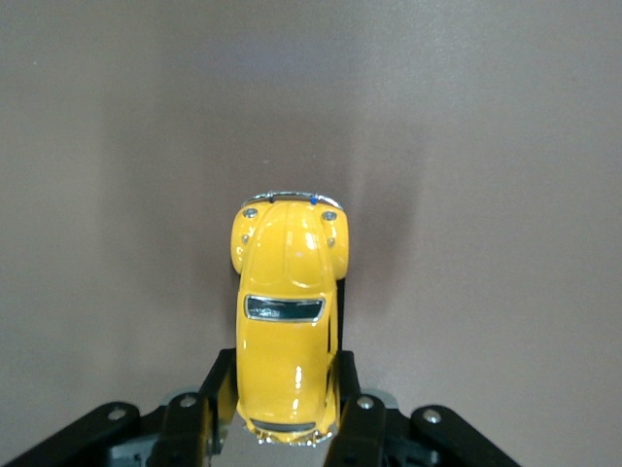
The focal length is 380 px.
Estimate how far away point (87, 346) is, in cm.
18.0
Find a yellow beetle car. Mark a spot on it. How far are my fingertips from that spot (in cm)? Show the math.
Where the fingertips would meet: pixel (288, 372), depth ≈ 16.4 cm
Yellow beetle car: pixel (290, 240), depth ≈ 13.6 cm
Forward = object depth − fingertip depth = 13.6 − 16.4 = -2.8 cm
Right of the fingertips ≈ 0.2 cm
Down from the fingertips ≈ -5.8 cm
Distance = √(forward² + right² + down²) = √((-2.8)² + 0.2² + (-5.8)²) = 6.4 cm
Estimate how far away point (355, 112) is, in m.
0.163
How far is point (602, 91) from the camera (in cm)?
15.8
